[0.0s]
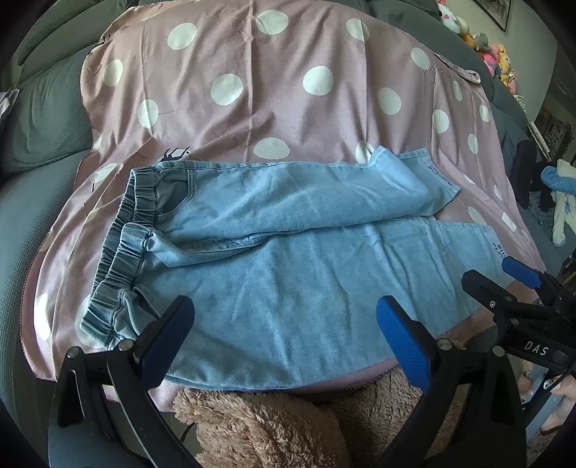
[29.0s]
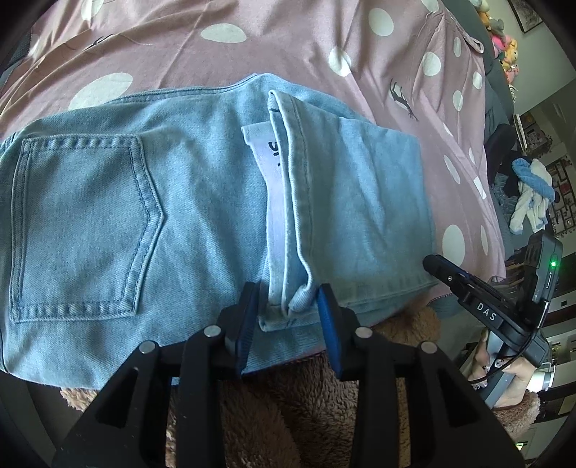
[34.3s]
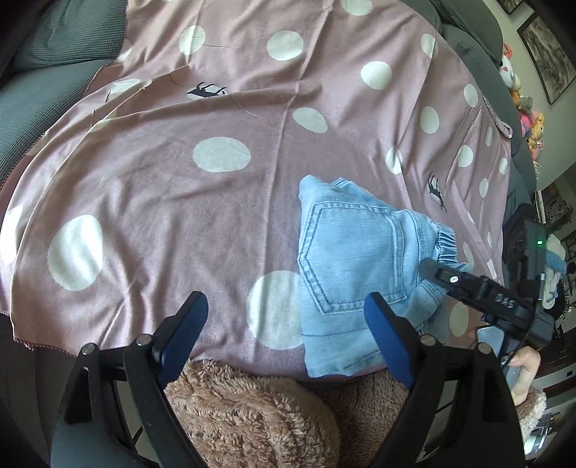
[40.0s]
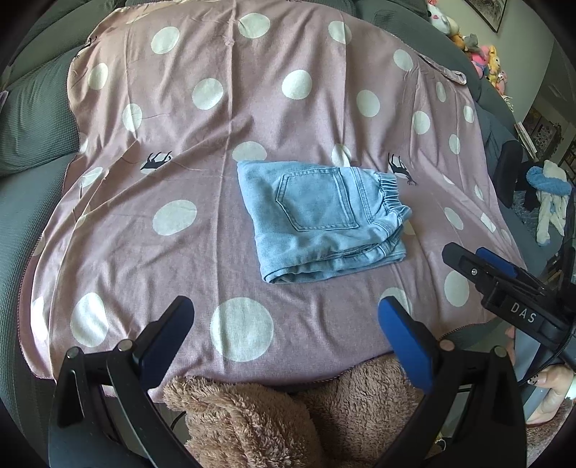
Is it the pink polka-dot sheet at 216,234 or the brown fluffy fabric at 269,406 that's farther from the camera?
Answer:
pink polka-dot sheet
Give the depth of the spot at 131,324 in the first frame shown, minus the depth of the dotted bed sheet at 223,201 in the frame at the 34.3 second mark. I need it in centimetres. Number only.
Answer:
-7.2
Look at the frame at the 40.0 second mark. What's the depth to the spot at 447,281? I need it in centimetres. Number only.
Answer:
33.2
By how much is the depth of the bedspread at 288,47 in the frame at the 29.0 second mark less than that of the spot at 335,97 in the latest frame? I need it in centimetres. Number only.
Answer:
16.2
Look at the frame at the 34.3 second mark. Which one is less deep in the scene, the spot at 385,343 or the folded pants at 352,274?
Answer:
spot at 385,343
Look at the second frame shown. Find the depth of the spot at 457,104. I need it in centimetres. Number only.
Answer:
44.3
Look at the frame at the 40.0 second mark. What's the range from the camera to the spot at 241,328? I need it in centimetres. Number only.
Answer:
21.8
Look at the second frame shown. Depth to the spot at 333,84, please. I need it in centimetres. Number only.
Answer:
25.2
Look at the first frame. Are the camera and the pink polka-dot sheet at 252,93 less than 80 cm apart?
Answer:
yes
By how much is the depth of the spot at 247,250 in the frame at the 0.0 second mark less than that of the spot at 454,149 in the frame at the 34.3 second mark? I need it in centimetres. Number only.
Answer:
20.3
